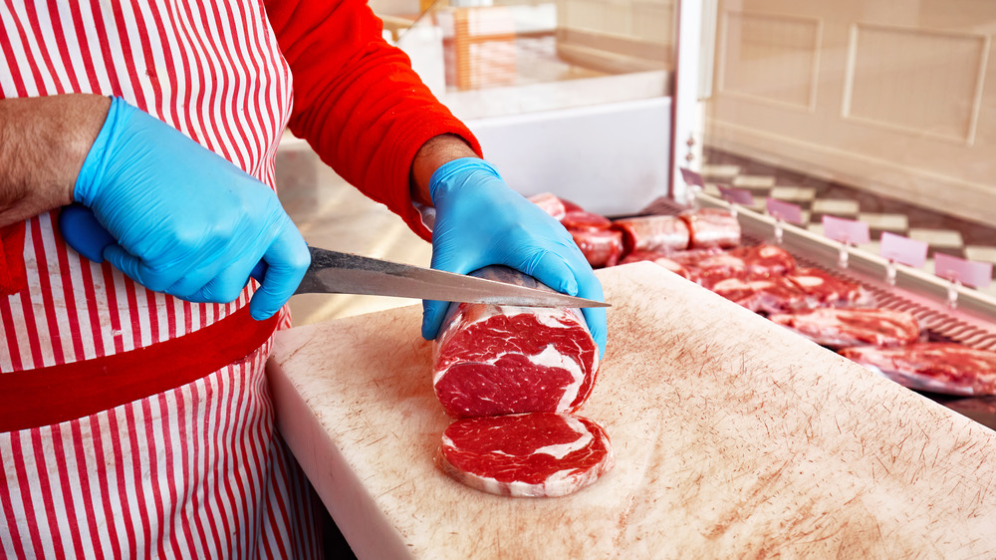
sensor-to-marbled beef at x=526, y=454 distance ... 0.781 m.
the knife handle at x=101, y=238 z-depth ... 0.728 m.
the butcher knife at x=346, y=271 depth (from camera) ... 0.788 m.
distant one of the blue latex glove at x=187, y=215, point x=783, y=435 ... Point x=783, y=435.
